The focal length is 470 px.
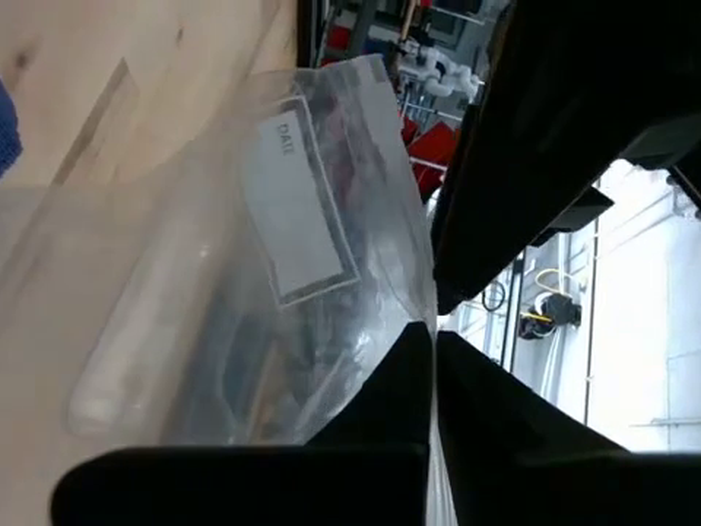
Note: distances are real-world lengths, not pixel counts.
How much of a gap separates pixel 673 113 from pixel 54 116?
24.4 centimetres

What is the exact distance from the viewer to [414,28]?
3.653m

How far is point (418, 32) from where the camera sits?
3.660 metres

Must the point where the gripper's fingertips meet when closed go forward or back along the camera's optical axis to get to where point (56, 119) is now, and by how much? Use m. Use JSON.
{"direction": "forward", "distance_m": 0.119}

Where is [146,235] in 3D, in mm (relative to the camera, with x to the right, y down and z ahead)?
(-147, -20, 355)

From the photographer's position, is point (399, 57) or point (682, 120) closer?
point (682, 120)

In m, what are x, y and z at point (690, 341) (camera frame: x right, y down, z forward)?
(2.237, 0.516, 2.921)

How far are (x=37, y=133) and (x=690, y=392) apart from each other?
3598 millimetres

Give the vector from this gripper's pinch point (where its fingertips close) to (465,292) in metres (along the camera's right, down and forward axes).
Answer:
(0.009, -0.012, 0.005)

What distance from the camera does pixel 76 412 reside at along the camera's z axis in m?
0.323

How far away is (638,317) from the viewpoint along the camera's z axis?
3327 millimetres

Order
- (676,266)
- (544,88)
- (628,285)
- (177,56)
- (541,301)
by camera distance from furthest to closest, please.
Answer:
(541,301)
(628,285)
(676,266)
(177,56)
(544,88)

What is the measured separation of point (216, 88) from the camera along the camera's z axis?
411 mm

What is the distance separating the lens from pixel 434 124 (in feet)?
10.587

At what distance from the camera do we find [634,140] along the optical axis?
0.341ft

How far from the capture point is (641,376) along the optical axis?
3.174 metres

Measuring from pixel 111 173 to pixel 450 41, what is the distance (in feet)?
13.235

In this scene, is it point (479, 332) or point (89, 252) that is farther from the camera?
point (479, 332)

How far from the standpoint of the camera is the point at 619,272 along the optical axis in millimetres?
3621

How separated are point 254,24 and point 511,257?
0.437 m

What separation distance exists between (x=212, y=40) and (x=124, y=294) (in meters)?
0.202

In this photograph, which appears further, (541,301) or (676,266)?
(541,301)

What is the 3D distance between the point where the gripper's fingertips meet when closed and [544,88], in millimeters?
66

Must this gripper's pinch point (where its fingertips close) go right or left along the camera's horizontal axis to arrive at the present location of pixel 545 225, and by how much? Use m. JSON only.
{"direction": "right", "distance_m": 0.027}

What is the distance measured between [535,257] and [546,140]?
14.860ft

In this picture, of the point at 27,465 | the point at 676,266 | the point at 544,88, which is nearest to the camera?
the point at 544,88

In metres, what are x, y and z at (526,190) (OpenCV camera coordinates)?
(0.042, -0.017, 0.110)
